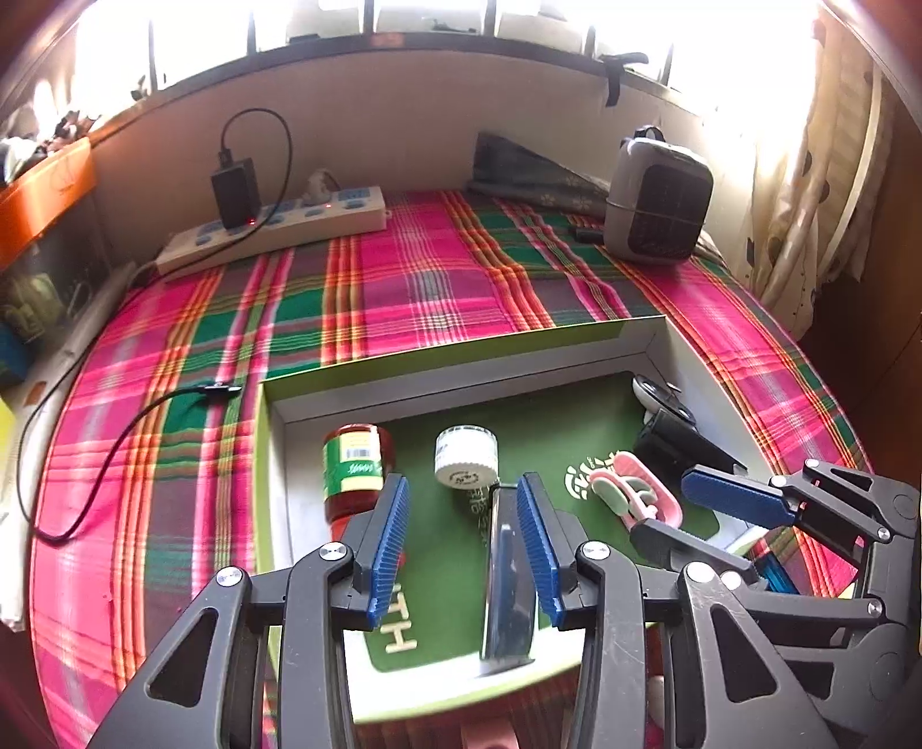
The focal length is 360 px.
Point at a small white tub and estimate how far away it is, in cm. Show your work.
Pixel: (465, 458)
Edge pixels: (434, 458), (498, 458)
Apparent size = 498 - 434 = 64 px
Actual size ≈ 2.7 cm
Distance from the camera = focal length × actual size / apparent size = 360 × 2.7 / 64 = 15.2 cm
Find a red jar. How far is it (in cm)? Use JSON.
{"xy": [354, 466], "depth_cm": 13.0}
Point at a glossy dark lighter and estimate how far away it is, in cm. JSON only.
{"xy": [506, 582], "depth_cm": 12.4}
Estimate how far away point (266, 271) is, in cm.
27.3
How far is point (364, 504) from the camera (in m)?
0.123
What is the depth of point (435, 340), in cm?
22.3
